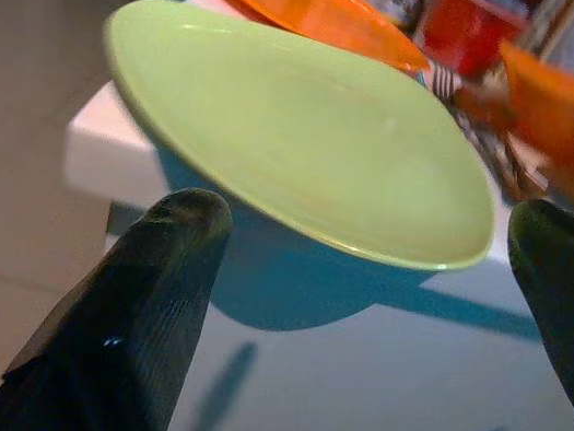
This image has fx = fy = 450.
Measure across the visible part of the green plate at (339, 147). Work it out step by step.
True size ~ 20.9 cm
Opposite edges: (108, 55), (492, 209)
Size in the image = sqrt((492 - 108)**2 + (209 - 55)**2) = 414 px
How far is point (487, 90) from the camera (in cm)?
46.3
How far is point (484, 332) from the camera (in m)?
0.301
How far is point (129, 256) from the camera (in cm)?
7.0
